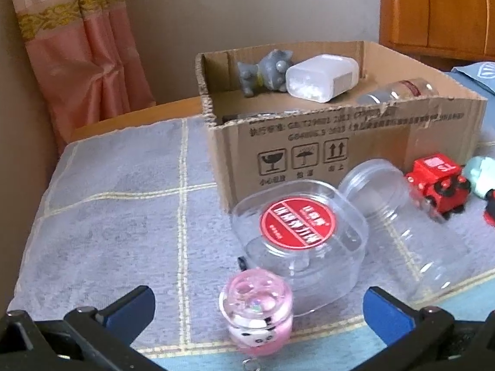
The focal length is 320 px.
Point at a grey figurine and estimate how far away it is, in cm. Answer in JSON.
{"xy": [265, 71], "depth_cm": 37.6}
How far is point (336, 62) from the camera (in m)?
0.372
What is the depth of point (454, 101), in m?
0.223
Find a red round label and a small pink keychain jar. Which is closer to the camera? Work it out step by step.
Red round label: at (298, 227), depth ≈ 18.3 cm
Small pink keychain jar: at (257, 319), depth ≈ 13.8 cm
Comparison: 13.8 < 18.3
Closer to the camera: small pink keychain jar
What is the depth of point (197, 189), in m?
0.279
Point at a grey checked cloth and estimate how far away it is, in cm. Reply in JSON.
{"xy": [112, 199], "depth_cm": 26.9}
